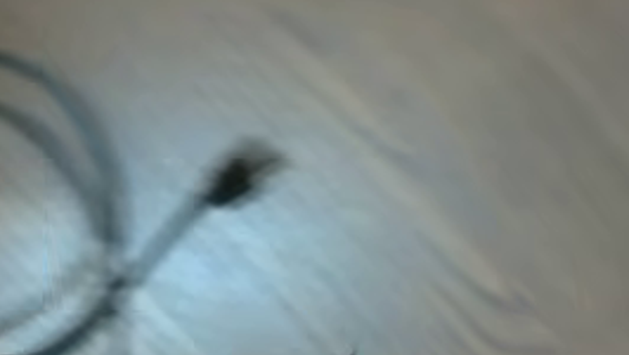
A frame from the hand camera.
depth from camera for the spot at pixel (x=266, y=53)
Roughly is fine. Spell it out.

thirty-two centimetres

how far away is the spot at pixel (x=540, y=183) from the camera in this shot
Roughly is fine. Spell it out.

thirty-eight centimetres

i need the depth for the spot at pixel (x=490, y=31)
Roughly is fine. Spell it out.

thirty-six centimetres

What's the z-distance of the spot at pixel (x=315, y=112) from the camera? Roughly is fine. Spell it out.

thirty-three centimetres

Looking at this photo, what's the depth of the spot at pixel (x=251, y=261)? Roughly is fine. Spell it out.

thirty-three centimetres

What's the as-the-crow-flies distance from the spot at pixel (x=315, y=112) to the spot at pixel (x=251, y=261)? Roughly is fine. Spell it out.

seven centimetres

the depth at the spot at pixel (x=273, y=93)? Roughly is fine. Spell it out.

thirty-two centimetres

